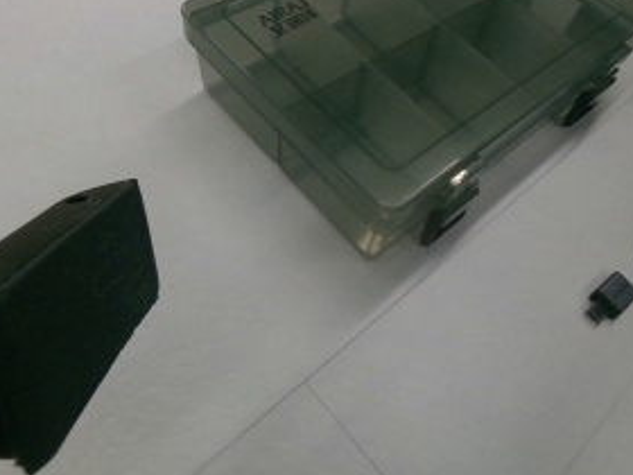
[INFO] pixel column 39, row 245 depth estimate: 7 cm
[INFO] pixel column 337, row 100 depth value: 20 cm
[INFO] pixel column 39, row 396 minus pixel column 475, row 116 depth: -13 cm
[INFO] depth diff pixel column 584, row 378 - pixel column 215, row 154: -4 cm
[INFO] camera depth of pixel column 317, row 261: 21 cm
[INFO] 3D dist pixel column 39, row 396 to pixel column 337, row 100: 16 cm
